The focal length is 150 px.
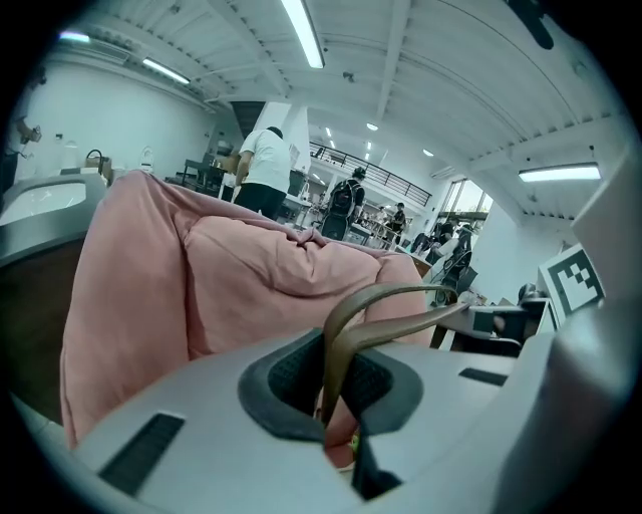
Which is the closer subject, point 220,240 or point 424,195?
point 220,240

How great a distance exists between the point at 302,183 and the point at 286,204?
1.763 ft

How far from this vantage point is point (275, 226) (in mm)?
243

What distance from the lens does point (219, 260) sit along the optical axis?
0.558 ft

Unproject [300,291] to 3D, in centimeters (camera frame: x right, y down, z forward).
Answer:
(-3.2, 5.4, 22.3)

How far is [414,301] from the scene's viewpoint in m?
0.32

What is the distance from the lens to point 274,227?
24.0 cm

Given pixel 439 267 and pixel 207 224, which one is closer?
pixel 207 224

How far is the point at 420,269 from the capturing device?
2178 millimetres

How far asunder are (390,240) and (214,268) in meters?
4.09

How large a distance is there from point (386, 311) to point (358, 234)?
2189mm

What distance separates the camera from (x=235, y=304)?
181mm

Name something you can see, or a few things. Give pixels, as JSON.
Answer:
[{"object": "brown strap", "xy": [346, 321]}]

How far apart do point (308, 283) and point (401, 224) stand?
4322mm

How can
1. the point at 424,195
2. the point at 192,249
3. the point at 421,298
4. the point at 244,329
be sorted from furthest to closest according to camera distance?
the point at 424,195
the point at 421,298
the point at 244,329
the point at 192,249

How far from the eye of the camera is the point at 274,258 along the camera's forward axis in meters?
0.20

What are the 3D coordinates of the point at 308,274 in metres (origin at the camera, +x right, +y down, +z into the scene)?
(-0.020, 0.029, 0.229)

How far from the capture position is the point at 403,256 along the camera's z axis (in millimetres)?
380
